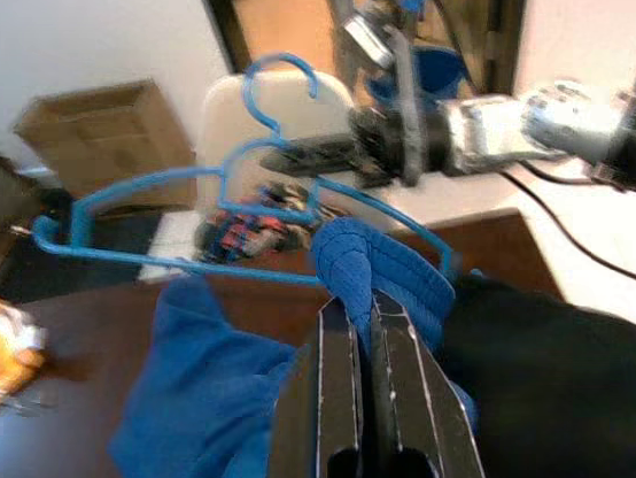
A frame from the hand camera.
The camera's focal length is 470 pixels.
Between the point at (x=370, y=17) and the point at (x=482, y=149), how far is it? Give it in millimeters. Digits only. 142
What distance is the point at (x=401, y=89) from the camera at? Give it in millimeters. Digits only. 377
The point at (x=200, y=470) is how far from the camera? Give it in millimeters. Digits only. 328
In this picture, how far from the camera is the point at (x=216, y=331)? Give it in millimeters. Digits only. 414
